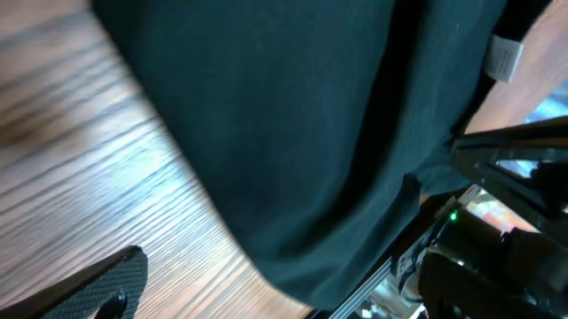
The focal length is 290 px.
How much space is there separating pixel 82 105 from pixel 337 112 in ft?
0.40

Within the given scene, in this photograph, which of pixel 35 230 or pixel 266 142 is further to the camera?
pixel 266 142

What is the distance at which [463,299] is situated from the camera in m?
0.07

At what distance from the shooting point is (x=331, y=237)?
22.5cm

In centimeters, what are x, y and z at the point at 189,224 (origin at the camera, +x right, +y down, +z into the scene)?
(-5.1, 3.4, 15.4)

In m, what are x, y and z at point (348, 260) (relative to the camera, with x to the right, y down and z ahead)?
(0.061, 0.097, 0.280)

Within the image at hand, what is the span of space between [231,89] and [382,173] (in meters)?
0.14

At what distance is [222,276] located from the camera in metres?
0.20

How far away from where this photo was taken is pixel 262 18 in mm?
111

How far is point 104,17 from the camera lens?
0.288 feet

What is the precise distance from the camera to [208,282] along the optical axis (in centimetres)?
19.0

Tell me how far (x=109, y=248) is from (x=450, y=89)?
0.890 feet

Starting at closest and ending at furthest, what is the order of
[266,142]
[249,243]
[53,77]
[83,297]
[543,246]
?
[83,297] → [53,77] → [266,142] → [249,243] → [543,246]

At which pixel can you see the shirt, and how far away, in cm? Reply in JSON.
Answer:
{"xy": [302, 125], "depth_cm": 15.3}

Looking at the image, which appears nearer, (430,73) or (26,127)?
(26,127)

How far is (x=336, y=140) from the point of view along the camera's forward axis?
17.9cm

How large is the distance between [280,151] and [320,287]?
184 millimetres

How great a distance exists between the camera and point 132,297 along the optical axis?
8.8 cm
